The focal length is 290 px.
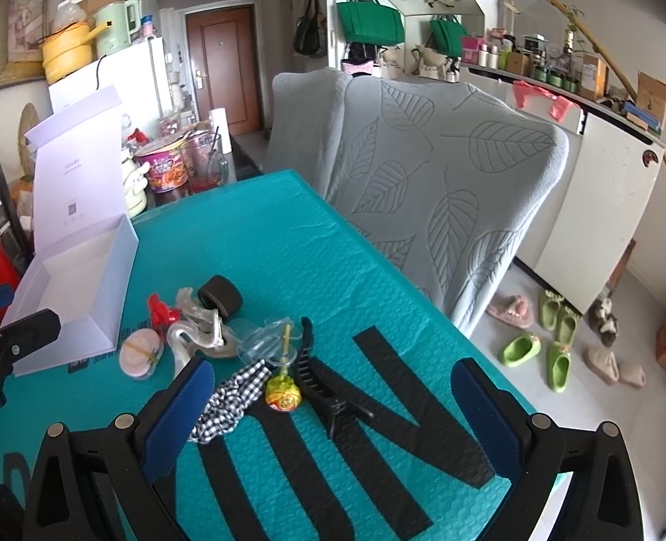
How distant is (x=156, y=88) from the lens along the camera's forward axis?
2.552ft

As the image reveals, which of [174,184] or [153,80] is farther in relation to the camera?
[153,80]

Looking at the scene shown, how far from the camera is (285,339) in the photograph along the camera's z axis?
0.781 ft

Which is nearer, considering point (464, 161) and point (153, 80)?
point (464, 161)

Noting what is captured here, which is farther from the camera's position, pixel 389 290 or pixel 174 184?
pixel 174 184

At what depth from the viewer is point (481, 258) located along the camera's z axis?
37.1 centimetres

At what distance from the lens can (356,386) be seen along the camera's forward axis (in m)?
0.220

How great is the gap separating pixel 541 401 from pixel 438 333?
1.079 m

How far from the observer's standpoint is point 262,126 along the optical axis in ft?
11.835

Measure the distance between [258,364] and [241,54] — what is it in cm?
409.7

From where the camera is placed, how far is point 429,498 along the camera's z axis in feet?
0.464

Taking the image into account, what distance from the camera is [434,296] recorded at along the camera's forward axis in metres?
0.434

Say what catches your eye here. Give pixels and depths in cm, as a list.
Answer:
- checked scrunchie [232, 397]: 19.3 cm
- lollipop [283, 393]: 19.5 cm

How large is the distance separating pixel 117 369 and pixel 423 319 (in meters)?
0.316

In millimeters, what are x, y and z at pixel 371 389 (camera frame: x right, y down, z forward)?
(31, 96, 217)

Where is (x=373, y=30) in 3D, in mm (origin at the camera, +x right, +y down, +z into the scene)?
(252, -1498, 1319)

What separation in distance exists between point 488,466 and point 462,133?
17.14 inches

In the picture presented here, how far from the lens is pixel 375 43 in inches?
56.50
